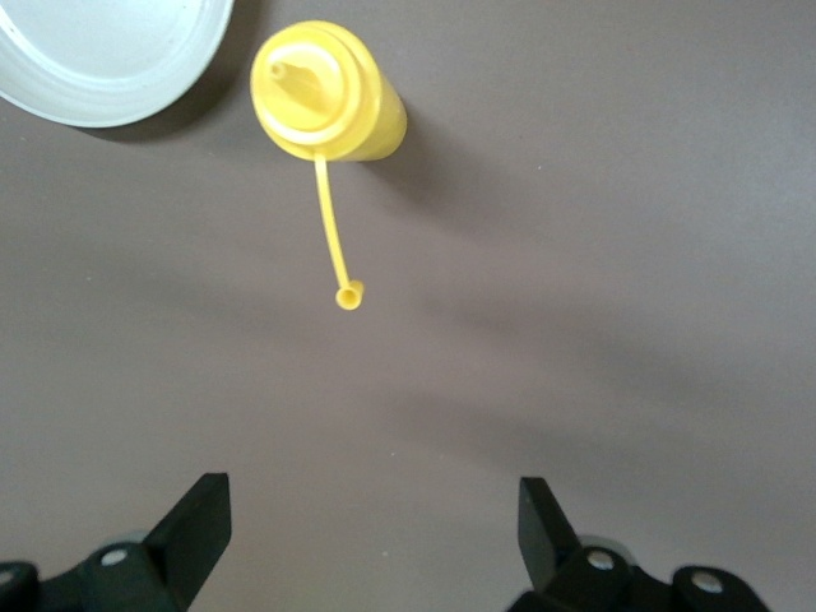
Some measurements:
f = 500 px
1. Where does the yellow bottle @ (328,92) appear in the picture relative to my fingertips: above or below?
above
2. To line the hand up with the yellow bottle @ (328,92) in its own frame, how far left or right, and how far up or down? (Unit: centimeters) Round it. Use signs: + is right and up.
[-2, 13]
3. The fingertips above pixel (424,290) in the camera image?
no
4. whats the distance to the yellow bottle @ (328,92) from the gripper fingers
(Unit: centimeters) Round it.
13
